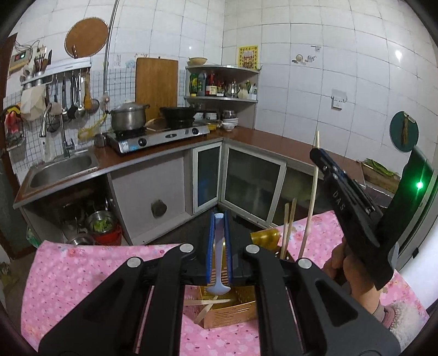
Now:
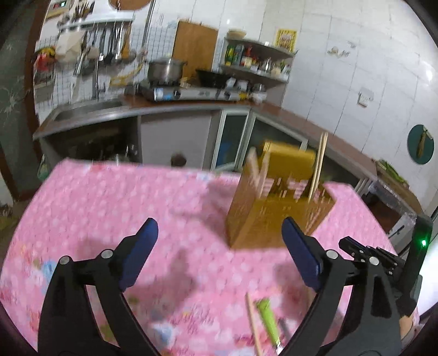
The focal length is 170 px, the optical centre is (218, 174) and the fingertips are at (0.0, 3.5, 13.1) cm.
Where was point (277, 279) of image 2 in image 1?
[254, 349]
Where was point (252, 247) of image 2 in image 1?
[226, 324]
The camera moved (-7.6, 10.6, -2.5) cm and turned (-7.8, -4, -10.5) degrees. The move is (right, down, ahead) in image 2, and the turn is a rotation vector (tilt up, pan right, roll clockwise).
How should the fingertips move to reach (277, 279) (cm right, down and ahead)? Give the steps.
Same point in image 1: (254, 349)
Lens distortion: too large to triangulate
Depth by eye ~ 23.1 cm
Right of the camera ~ 9.8 cm
Down from the camera ~ 17.5 cm
From the fingertips = (right, down, depth) - fingertips = (9.8, 17.5, 23.1) - (0.0, 3.5, 13.1) = (9.8, 14.0, 10.0) cm
If I closed now, would that point be between the fingertips? no
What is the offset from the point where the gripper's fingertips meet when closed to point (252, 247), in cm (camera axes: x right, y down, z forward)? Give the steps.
Same point in image 1: (226, 324)
Lens distortion: too large to triangulate
Depth by eye ~ 26.9 cm
Right of the camera ~ 5.9 cm
Down from the camera ~ 12.6 cm
From the fingertips = (right, down, depth) - fingertips = (5.9, 12.6, 26.9) - (0.0, 3.5, 13.1) = (5.9, 9.1, 13.8) cm
If I closed now, would that point be between the fingertips? no
